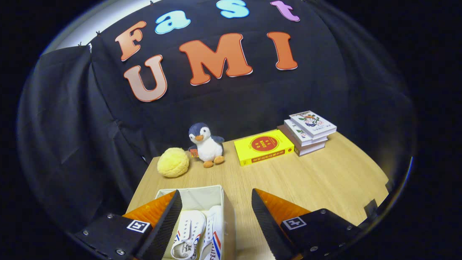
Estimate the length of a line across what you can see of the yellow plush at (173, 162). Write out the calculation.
Real span ≈ 14.6 cm
Opposite edges: (157, 162), (189, 162)
Span in the image = 189 − 157 = 32 px
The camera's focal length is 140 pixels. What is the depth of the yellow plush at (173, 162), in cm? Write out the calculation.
Distance from the camera = focal length × real span ÷ span in the image = 140 × 14.6 ÷ 32 = 63.9 cm
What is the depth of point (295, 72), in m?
0.65
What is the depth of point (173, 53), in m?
0.64
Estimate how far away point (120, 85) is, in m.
0.76
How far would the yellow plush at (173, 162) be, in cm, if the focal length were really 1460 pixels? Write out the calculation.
Distance from the camera = focal length × real span ÷ span in the image = 1460 × 14.6 ÷ 32 = 666.1 cm
